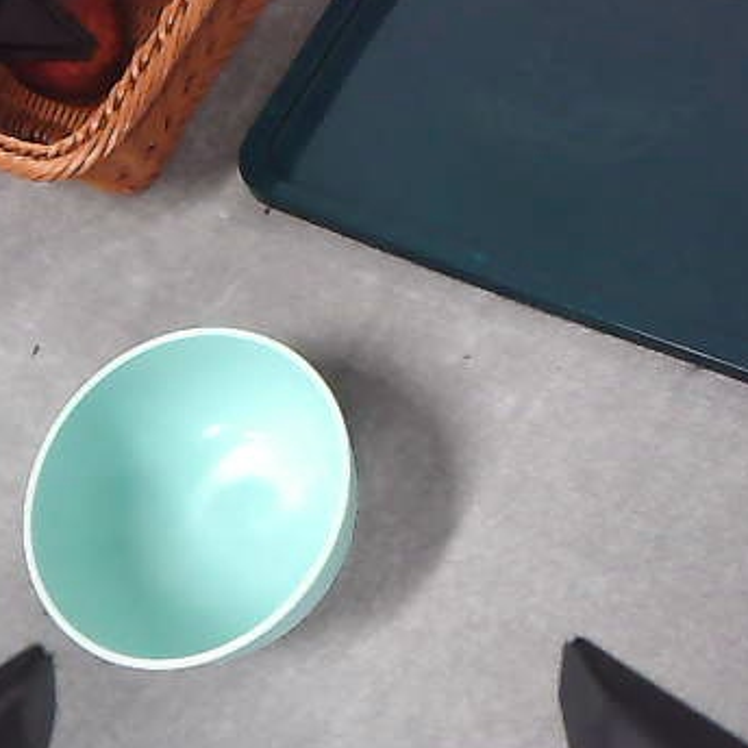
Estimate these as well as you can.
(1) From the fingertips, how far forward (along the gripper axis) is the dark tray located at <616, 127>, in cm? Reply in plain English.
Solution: The approach depth from the fingertips to the dark tray located at <616, 127> is about 29.4 cm.
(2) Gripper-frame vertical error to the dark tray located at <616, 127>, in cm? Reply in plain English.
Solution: In the wrist view, the vertical jog that puts the tool tip in line with the dark tray located at <616, 127> is 4.7 cm up.
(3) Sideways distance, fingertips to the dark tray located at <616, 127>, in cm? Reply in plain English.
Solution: The arm's lateral step to align the jaws with the dark tray located at <616, 127> is 11.9 cm to the right.
